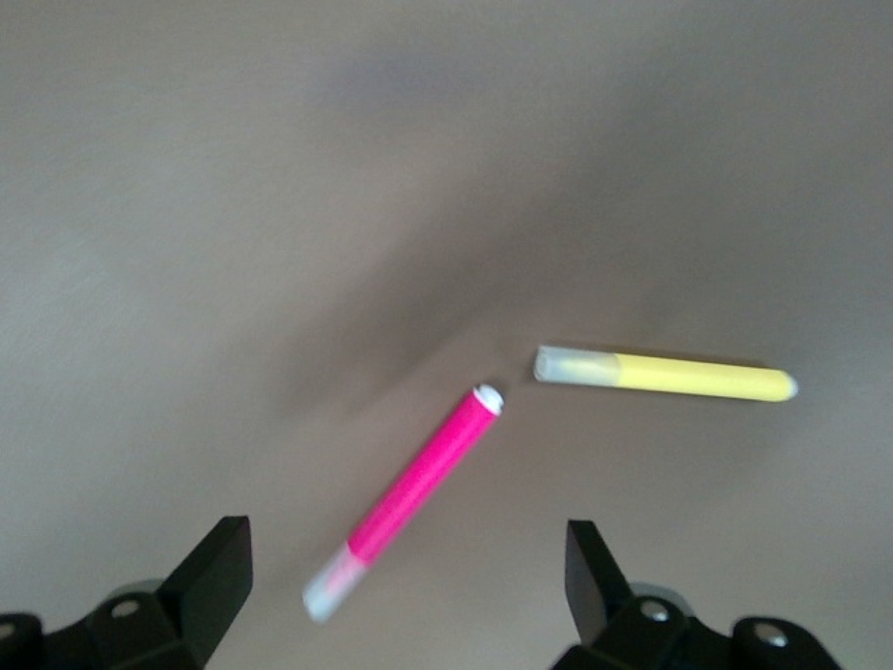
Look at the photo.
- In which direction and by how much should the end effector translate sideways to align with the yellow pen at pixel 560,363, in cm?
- right 6.0 cm
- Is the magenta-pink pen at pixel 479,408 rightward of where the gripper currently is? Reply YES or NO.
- YES
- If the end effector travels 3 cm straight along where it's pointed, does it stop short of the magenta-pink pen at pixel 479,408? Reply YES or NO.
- YES
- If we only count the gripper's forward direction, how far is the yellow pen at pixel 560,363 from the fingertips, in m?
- 0.077 m
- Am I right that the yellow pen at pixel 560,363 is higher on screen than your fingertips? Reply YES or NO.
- YES
